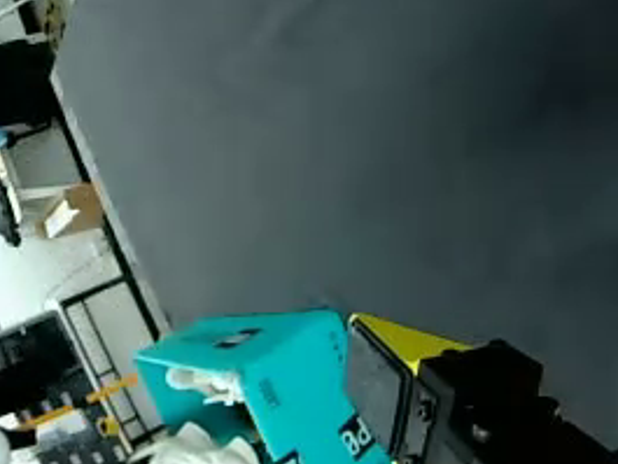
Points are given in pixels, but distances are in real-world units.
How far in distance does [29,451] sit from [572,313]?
3207 millimetres

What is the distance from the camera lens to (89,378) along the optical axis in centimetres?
262.0

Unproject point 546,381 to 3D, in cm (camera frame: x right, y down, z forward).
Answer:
(23.0, 14.5, 41.2)

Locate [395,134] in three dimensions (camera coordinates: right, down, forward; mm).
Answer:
(80, -84, 435)

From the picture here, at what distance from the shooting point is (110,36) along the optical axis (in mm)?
752

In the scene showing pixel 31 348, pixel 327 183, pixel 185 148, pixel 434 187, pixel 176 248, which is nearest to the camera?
pixel 434 187

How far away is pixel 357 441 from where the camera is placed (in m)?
0.586

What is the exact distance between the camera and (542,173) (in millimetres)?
350

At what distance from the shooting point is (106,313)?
323.5cm

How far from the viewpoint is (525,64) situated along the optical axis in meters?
0.323

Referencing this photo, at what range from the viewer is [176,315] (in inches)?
40.01

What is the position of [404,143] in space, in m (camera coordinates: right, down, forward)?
(0.088, -0.075, 0.433)

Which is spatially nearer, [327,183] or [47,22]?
[327,183]

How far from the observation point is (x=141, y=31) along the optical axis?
67.1 centimetres

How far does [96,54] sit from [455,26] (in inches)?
28.32

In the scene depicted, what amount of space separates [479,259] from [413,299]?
0.098 metres

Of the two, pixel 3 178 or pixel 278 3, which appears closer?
pixel 278 3

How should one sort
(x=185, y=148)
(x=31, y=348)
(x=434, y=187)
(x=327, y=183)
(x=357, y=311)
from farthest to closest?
(x=31, y=348) → (x=185, y=148) → (x=357, y=311) → (x=327, y=183) → (x=434, y=187)

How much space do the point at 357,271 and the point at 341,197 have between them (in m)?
0.087

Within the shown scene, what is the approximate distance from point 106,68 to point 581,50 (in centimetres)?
79.7

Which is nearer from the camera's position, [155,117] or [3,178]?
[155,117]

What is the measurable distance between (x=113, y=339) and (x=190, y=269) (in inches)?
106.85

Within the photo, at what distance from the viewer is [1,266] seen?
2.833 metres
